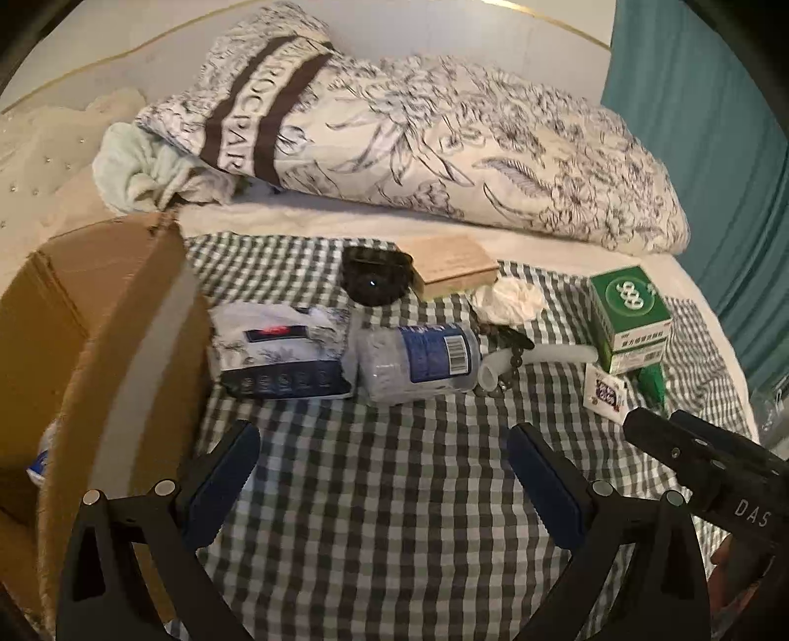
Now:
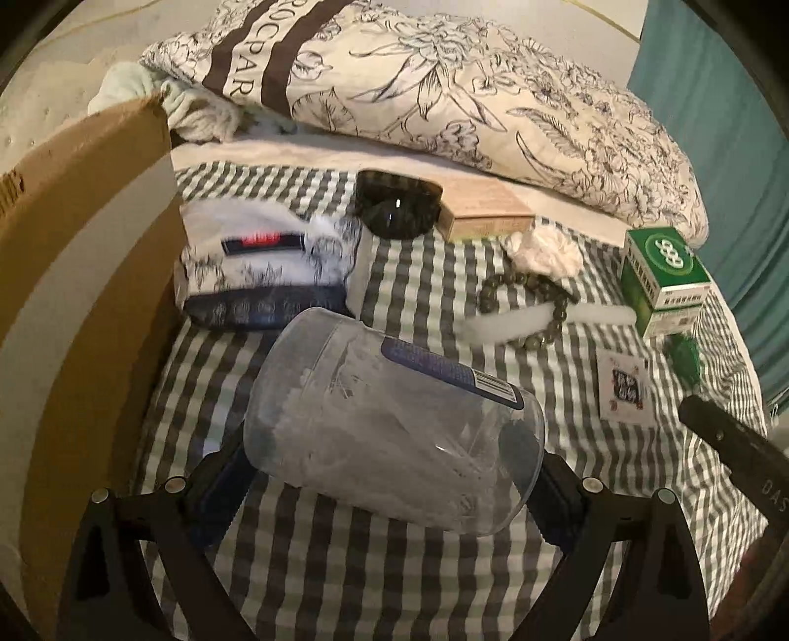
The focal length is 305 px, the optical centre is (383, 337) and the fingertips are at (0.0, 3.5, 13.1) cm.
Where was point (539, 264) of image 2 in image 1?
[498, 316]
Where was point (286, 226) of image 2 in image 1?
[292, 320]
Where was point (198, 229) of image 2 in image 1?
[224, 322]
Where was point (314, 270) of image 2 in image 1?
[317, 350]
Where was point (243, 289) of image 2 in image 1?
[264, 366]
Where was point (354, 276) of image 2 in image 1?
[347, 355]
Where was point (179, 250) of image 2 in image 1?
[208, 334]
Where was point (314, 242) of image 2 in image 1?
[315, 330]
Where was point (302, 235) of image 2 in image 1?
[305, 326]
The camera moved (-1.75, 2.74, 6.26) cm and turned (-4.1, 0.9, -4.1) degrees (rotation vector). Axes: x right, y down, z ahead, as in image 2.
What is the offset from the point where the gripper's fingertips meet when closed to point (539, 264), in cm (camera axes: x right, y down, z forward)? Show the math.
Same point in image 1: (498, 316)
Lens distortion: too large to triangulate
Depth by eye ≈ 22.4 cm
Right of the camera ≈ 13.0 cm
Down from the camera ≈ -6.1 cm
Offset = (right, down, depth) - fingertips = (13.0, -6.1, 22.4) - (0.0, 3.5, 13.1) = (13.0, -9.6, 9.3) cm
Between the fingers? no
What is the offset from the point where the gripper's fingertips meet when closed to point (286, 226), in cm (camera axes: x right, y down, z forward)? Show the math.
Same point in image 1: (292, 320)
Lens distortion: too large to triangulate
Depth by eye ≈ 15.2 cm
Right of the camera ≈ -5.3 cm
Down from the camera ≈ -6.1 cm
Offset = (right, down, depth) - fingertips = (-5.3, -6.1, 15.2) - (0.0, 3.5, 13.1) = (-5.3, -9.6, 2.1) cm
Between the fingers? no
